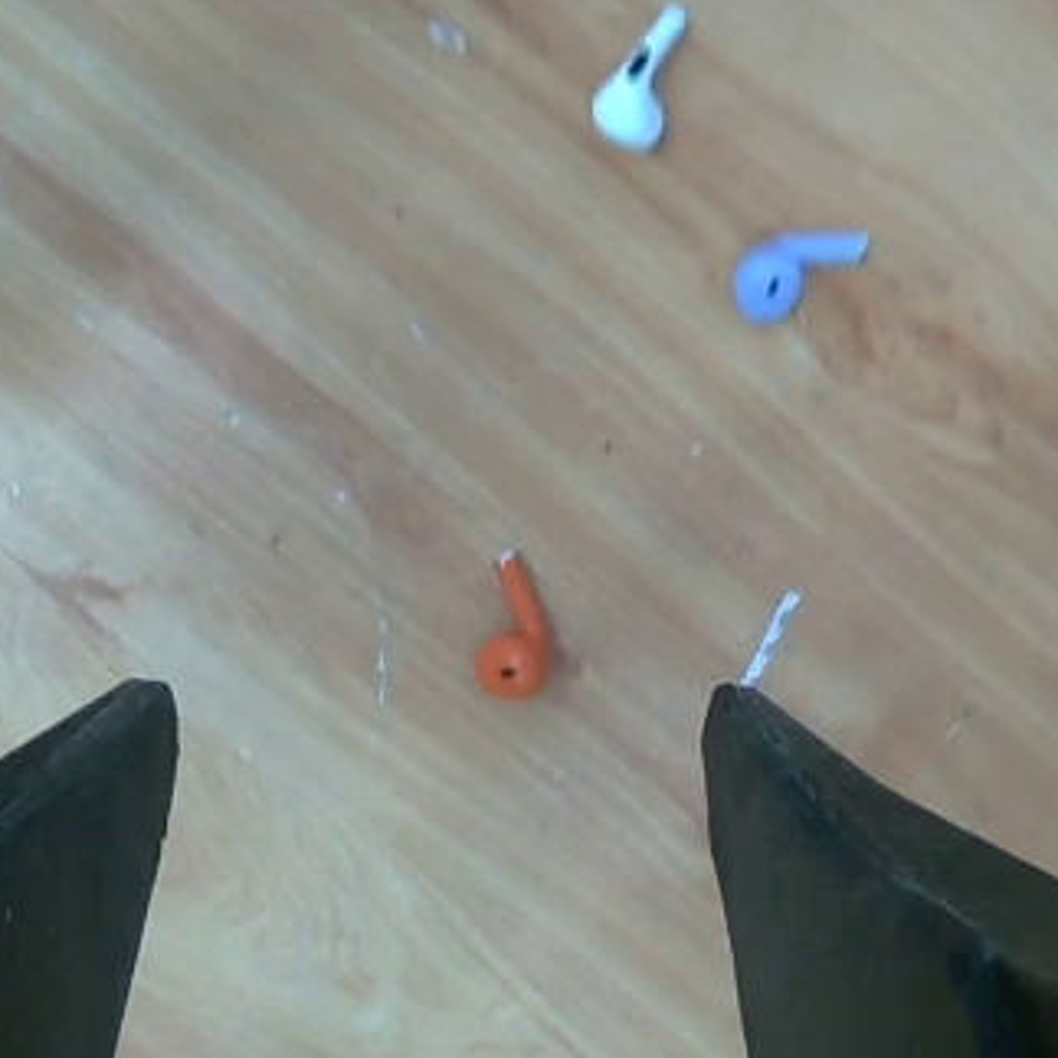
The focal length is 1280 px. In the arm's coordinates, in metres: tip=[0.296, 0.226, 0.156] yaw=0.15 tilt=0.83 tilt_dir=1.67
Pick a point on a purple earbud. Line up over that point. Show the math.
Purple earbud: at (774, 266)
Going straight down, the gripper lands at: (428, 612)
Gap right in the picture ≈ 0.076 m
Gap up in the picture ≈ 0.077 m
Picture right, in the arm's axes = (cos(yaw), sin(yaw)) = (cos(0.15), sin(0.15)) = (0.989, 0.149)
Picture up, in the arm's axes = (-sin(yaw), cos(yaw)) = (-0.149, 0.989)
Move = gap right × picture right + gap up × picture up = 0.076 × (0.989, 0.149) + 0.077 × (-0.149, 0.989) = (0.064, 0.087) m
New position = tip + move = (0.296, 0.226) + (0.064, 0.087) = (0.360, 0.313) m
Length of the move = √(0.064² + 0.087²) = 0.108 m
Lined up before the move (within 0.02 m)? 0.108 ≥ 0.02, so no
